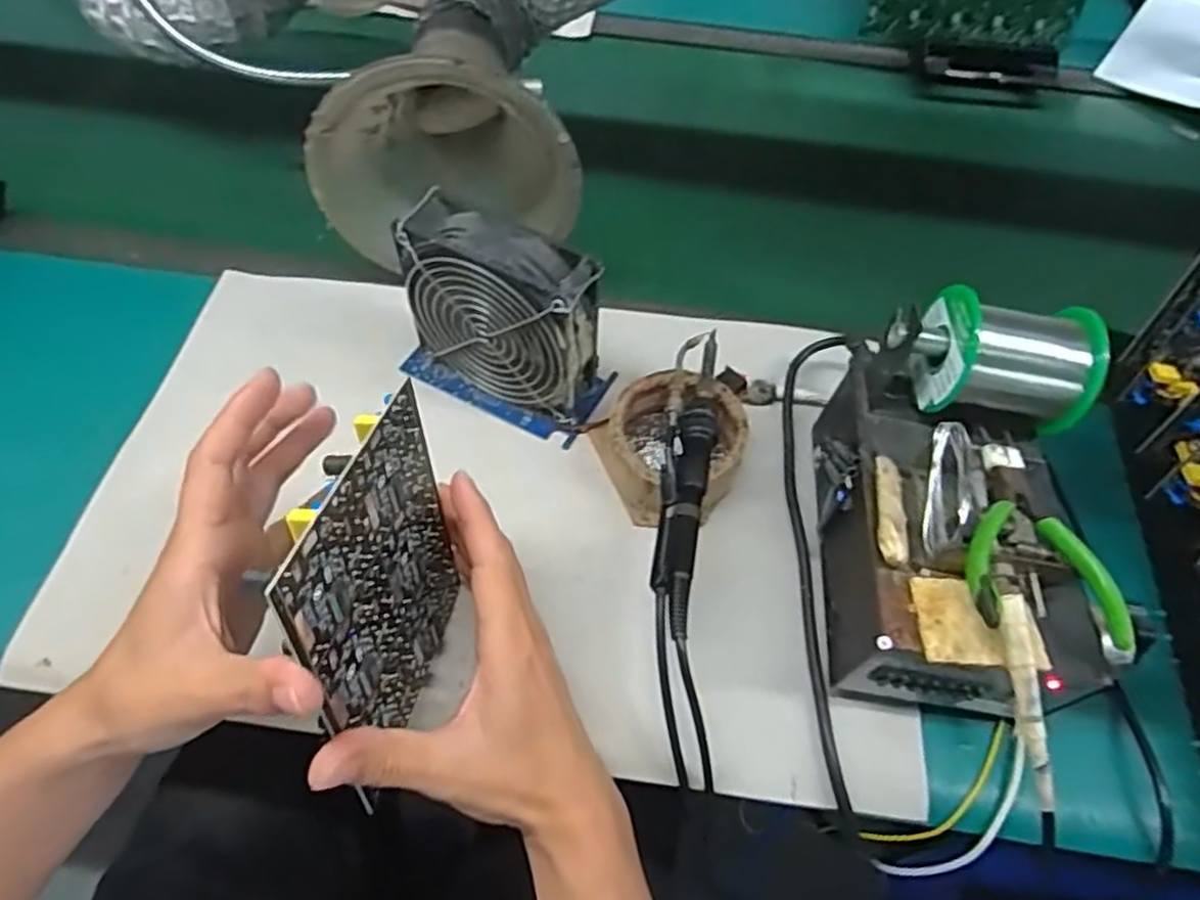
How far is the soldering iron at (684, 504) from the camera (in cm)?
41.5
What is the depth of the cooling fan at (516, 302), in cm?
46.0
